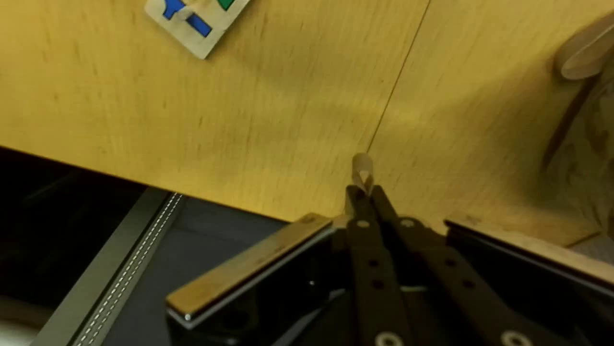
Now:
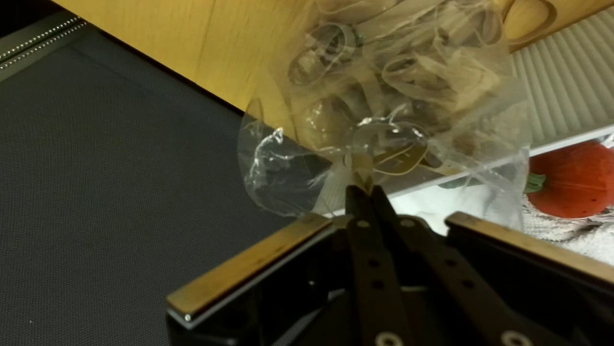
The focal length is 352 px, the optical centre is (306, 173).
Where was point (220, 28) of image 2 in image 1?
hidden
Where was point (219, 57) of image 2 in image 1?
hidden
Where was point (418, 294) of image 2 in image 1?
on the gripper
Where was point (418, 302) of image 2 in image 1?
on the gripper
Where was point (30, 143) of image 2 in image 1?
out of view
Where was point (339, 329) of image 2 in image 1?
on the gripper
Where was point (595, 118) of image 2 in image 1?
out of view
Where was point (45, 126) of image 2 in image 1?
out of view
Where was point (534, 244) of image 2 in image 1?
on the gripper
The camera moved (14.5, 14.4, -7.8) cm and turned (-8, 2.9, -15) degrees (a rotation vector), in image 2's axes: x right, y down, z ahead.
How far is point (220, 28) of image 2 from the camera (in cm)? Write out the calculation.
Match in image 1: hidden, so can't triangulate
Depth by eye ~ 41.2 cm
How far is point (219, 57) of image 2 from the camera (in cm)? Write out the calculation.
Match in image 1: hidden, so can't triangulate
Depth by eye ~ 44.1 cm
